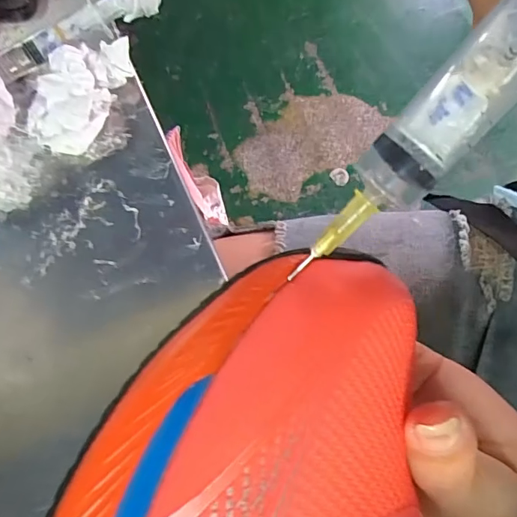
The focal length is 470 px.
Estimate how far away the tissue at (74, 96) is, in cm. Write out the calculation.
Edge pixels: (126, 36), (56, 153)
True size ≈ 8.3 cm
Size in pixels = √((126 − 56)² + (153 − 36)²) = 136 px
Distance = focal length × true size / size in pixels = 470 × 8.3 / 136 = 28.7 cm
